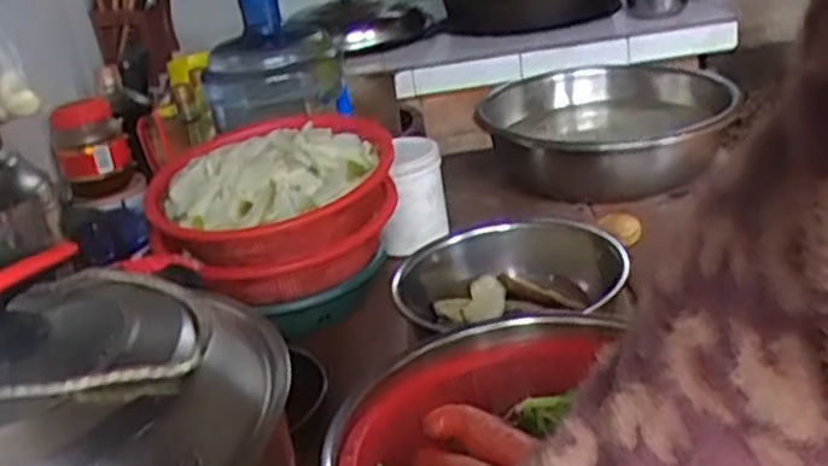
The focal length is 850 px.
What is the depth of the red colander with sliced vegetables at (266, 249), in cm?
102.5
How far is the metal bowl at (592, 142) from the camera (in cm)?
129.2
